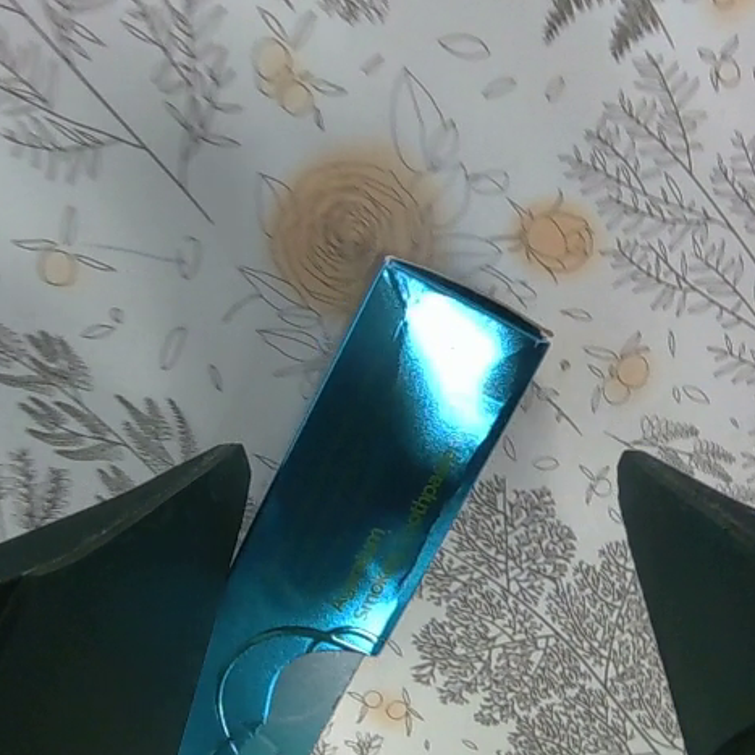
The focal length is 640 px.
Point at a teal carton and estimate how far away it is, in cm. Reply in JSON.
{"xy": [434, 369], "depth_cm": 13.0}
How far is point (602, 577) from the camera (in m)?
0.20
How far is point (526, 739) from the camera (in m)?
0.21
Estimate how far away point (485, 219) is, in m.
0.17
